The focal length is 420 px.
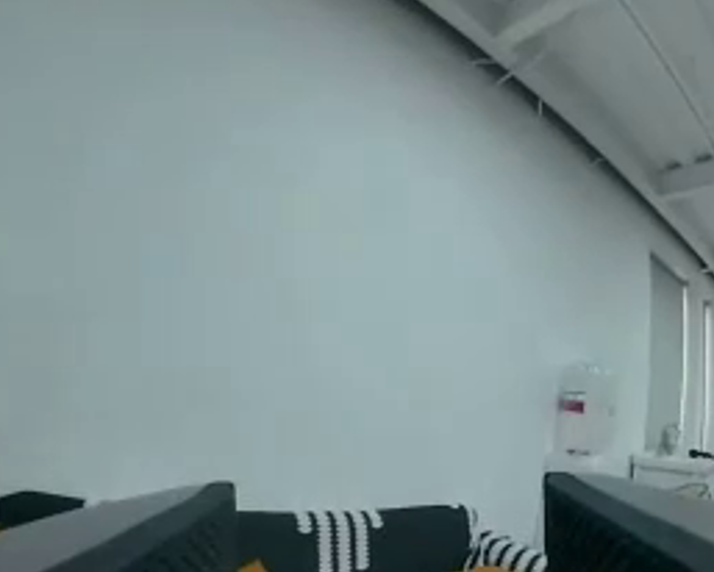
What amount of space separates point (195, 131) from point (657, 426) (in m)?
3.60

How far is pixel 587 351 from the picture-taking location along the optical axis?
2.12 metres

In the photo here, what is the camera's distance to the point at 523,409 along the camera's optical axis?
1776 mm

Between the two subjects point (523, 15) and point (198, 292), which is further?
point (523, 15)

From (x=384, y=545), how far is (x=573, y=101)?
2.30 metres

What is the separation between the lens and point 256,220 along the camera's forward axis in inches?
48.64

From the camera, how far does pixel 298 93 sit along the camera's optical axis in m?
1.35

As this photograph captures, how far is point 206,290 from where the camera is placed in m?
1.14

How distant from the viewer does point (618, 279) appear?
96.05 inches

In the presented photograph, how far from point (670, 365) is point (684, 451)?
76.9 cm

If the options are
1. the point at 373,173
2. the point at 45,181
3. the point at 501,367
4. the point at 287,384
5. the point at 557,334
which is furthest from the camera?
the point at 557,334

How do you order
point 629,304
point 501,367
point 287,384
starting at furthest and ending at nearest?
point 629,304, point 501,367, point 287,384

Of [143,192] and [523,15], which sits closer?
[143,192]

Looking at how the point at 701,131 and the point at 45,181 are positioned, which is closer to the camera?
the point at 45,181

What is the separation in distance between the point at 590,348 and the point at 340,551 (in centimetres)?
176.1

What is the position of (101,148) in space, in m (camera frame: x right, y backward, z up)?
(-0.689, -1.017, 0.363)

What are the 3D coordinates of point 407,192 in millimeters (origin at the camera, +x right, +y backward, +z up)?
(186, -1556, 354)

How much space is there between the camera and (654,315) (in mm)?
2863

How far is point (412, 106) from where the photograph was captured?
1.62 metres

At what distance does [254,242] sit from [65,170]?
0.55 m

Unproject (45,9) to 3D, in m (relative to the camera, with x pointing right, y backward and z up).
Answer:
(-0.909, -0.934, 0.778)

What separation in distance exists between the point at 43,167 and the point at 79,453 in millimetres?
716

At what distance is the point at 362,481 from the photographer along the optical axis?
4.293 ft
